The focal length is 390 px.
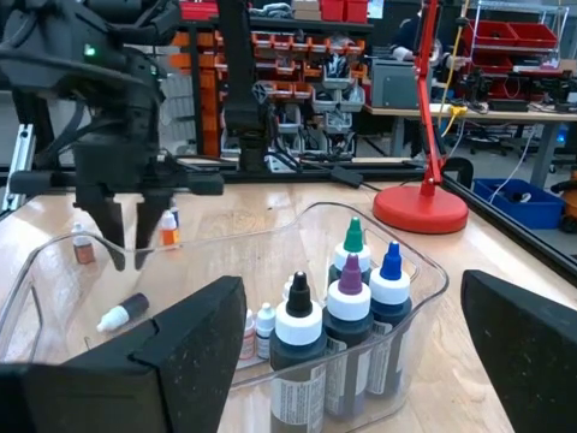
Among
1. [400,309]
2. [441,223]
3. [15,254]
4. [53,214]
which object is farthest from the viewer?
[53,214]

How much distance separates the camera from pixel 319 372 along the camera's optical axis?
0.721 ft

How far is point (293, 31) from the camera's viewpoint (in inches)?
84.42

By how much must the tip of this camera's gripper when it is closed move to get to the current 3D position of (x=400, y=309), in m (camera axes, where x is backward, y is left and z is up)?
(-0.145, -0.056, -0.043)

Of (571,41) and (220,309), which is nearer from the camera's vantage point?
(220,309)

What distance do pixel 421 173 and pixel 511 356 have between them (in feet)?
2.42

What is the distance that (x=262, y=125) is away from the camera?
69.8 centimetres

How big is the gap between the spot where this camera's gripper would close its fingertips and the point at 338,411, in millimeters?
173

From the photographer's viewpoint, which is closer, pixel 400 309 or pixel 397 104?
pixel 400 309

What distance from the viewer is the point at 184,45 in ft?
8.02

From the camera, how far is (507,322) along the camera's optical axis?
0.08 m

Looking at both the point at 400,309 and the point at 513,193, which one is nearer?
the point at 400,309

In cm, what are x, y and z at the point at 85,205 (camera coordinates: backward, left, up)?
(-36.2, 18.0, 1.0)

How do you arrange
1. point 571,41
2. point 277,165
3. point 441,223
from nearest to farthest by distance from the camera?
point 441,223 → point 277,165 → point 571,41

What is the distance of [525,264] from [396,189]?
240 millimetres

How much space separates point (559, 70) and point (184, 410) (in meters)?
4.24

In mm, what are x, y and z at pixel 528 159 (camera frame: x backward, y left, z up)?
(-3438, -2228, 530)

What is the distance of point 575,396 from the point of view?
62 millimetres

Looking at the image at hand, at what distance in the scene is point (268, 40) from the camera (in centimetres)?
213.9

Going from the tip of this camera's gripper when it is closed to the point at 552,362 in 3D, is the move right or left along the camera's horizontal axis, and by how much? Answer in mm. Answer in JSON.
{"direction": "right", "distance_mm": 29}

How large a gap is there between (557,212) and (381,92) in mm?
1469

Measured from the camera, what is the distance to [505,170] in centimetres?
326.6

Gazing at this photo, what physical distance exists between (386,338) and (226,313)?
172mm

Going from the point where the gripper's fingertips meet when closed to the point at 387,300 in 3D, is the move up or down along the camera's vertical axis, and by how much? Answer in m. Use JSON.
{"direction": "down", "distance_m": 0.037}

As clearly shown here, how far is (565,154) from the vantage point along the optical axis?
3.38m

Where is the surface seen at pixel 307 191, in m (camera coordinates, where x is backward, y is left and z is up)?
(-0.704, -0.035, 0.044)

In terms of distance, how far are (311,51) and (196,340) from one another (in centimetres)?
228.2
